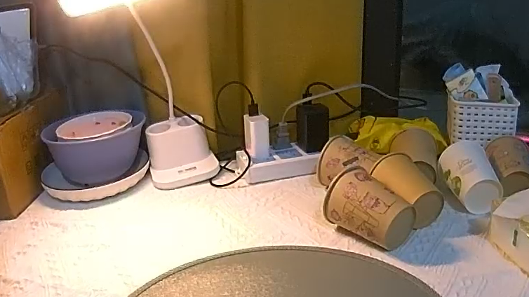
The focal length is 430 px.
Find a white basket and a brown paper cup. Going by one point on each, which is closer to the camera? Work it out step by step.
White basket: pixel (478, 121), depth ≈ 57.9 cm
Brown paper cup: pixel (358, 204), depth ≈ 44.9 cm
Compare the depths: 44.9 < 57.9
Answer: brown paper cup
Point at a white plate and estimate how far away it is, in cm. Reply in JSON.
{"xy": [54, 181], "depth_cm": 54.3}
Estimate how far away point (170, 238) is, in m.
0.47
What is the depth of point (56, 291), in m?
0.38
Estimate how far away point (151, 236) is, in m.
0.48
